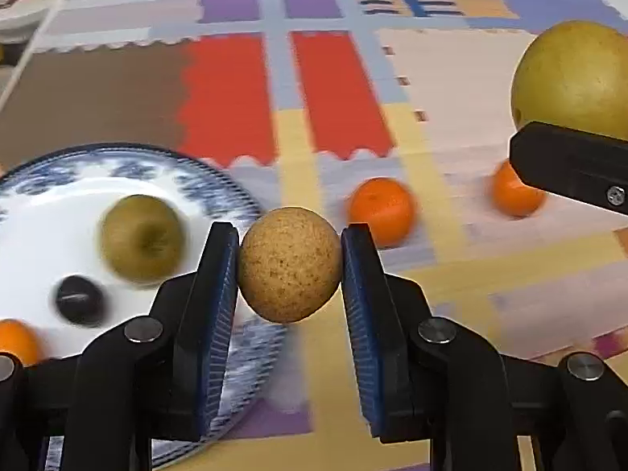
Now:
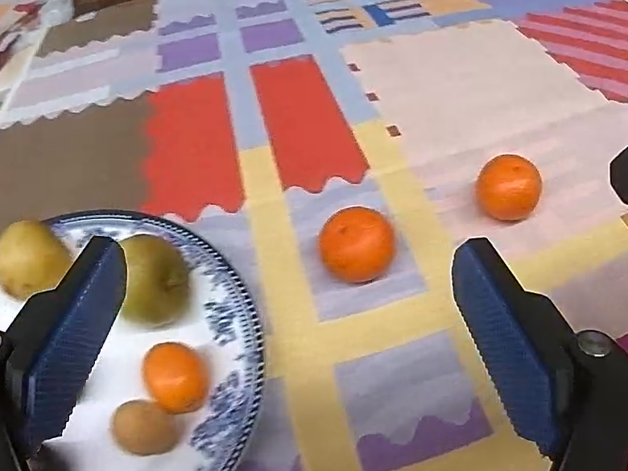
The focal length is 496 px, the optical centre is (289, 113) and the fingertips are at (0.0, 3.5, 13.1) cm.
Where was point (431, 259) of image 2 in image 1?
[442, 237]
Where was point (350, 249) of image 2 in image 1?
[378, 215]
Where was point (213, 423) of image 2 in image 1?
[235, 357]
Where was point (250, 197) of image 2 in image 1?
[283, 154]
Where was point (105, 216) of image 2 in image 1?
[139, 151]
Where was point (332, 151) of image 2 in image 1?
[362, 125]
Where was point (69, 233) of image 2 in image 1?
[105, 162]
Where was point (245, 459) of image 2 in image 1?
[260, 396]
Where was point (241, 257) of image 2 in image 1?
[271, 207]
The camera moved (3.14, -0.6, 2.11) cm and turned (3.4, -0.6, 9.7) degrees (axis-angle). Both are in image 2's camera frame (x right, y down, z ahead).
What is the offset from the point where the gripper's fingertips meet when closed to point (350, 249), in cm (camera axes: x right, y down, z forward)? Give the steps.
In image 1: (378, 215)
Lens distortion: small
Without the rotation = (378, 215) rotated by (-3.4, 0.6, -9.7) degrees = (403, 229)
Disparity in x = 403 - 350 = 53 px
Pixels from centre = 403 - 289 = 114 px
Depth = (focal length × move right - pixels from centre × move ahead) / disparity = (496 × 3.14 - 114 × 2.11) / 53 = (1557.44 - 240.54) / 53 = 1316.9 / 53 = 24.8 cm
Right of the camera ≈ 3.2 cm
Down from the camera ≈ 7.1 cm
From the fingertips = (right, down, depth) - fingertips = (3.2, 7.1, 24.8) - (0.0, 3.5, 13.1) = (3.2, 3.6, 11.7) cm
Is that point where the fingertips would close? no
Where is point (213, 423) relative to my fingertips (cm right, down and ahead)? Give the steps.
In image 1: (235, 357)
Lens distortion: too large to triangulate
Estimated depth ≈ 18.9 cm
Right of the camera ≈ -3.4 cm
Down from the camera ≈ 13.9 cm
From the fingertips = (right, down, depth) - fingertips = (-3.4, 13.9, 18.9) - (0.0, 3.5, 13.1) = (-3.4, 10.4, 5.8) cm
Is that point where the fingertips would close? no
